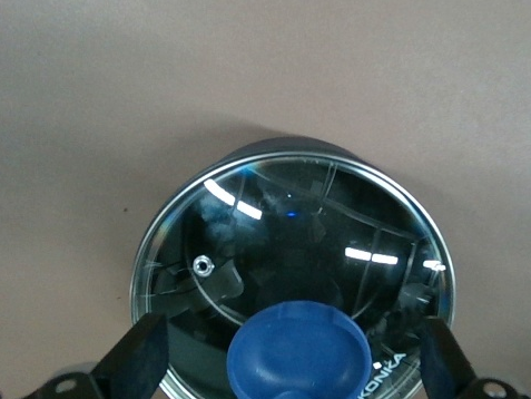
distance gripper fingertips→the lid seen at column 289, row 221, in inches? Approx. 2.6 inches.
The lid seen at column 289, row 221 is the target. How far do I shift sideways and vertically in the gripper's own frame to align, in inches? Left 0.2 inches, up 1.4 inches.
